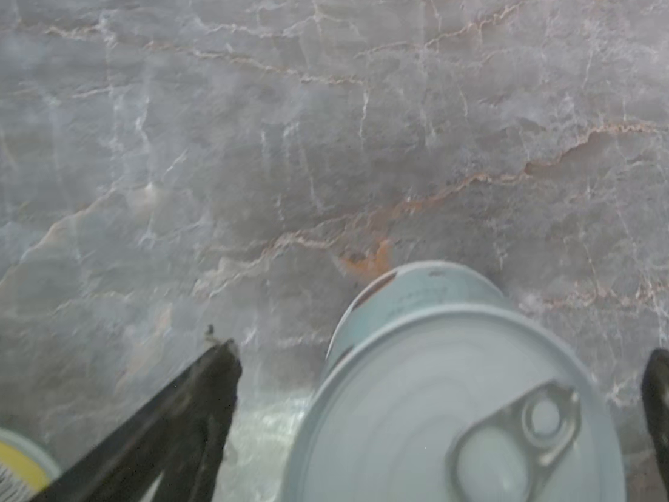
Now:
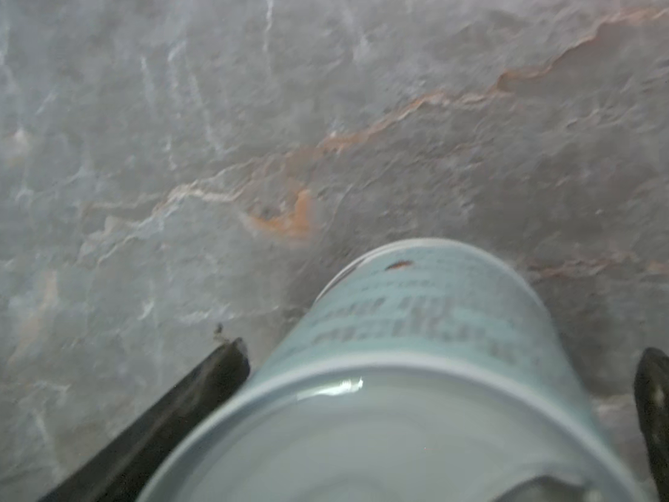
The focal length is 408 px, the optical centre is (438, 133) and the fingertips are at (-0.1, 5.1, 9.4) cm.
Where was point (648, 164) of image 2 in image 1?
[621, 228]
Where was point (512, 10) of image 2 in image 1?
[534, 119]
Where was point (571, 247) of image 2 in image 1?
[572, 286]
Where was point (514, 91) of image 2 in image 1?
[535, 175]
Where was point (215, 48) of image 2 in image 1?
[322, 129]
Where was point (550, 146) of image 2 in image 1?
[559, 214]
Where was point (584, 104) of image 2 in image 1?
[581, 186]
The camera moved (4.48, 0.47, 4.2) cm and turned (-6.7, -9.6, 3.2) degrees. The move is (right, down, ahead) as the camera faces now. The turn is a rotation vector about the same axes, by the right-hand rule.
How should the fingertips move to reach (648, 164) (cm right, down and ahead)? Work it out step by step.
Same point in image 1: (621, 228)
Lens distortion: small
Corrected for the turn = (621, 228) rotated by (6.7, 9.6, -3.2) degrees = (710, 172)
Disparity in x = 710 - 648 = 62 px
Pixels from centre = 710 - 438 = 272 px
Depth = (focal length × move right - pixels from centre × move ahead) / disparity = (408 × 4.48 - 272 × 4.2) / 62 = (1827.84 - 1142.4) / 62 = 685.44 / 62 = 11.1 cm
Right of the camera = (x - centre x) × depth / focal length = (648 - 438) × 11.1 / 408 = 5.7 cm
Down from the camera = (y - centre y) × depth / focal length = (164 - 133) × 11.1 / 408 = 0.8 cm
From the fingertips = (right, down, depth) - fingertips = (5.7, 0.8, 11.1) - (-0.1, 5.1, 9.4) = (5.8, -4.3, 1.7) cm
Between the fingers? no
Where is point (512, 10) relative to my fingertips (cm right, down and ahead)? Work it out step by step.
Same point in image 1: (534, 119)
Lens distortion: small
Corrected for the turn = (534, 119) rotated by (6.7, 9.6, -3.2) degrees = (609, 61)
Disparity in x = 609 - 512 = 97 px
Pixels from centre = 609 - 438 = 171 px
Depth = (focal length × move right - pixels from centre × move ahead) / disparity = (408 × 4.48 - 171 × 4.2) / 97 = (1827.84 - 718.2) / 97 = 1109.64 / 97 = 11.4 cm
Right of the camera ≈ 2.1 cm
Down from the camera ≈ -3.2 cm
From the fingertips = (right, down, depth) - fingertips = (2.1, -3.2, 11.4) - (-0.1, 5.1, 9.4) = (2.2, -8.3, 2.0) cm
Between the fingers? no
